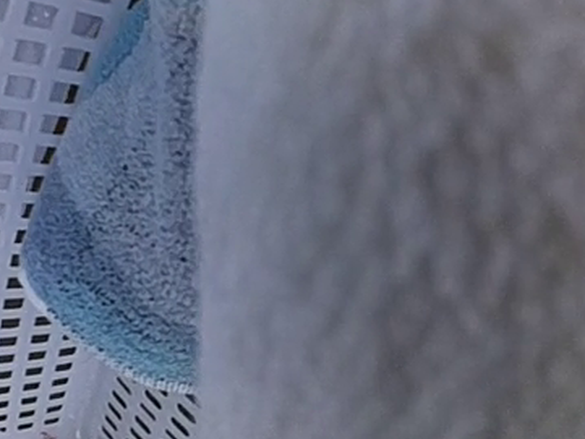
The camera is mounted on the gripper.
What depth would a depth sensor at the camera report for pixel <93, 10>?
Roughly 0.137 m.
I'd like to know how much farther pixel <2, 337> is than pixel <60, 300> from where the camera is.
Pixel <2, 337> is 0.050 m farther back.
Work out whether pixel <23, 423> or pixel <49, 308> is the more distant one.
Probably pixel <23, 423>.
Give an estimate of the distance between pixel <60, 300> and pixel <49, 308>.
Around 0.007 m.
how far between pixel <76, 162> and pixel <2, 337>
Roughly 0.099 m.
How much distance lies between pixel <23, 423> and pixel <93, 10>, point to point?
Best guess: 0.185 m.
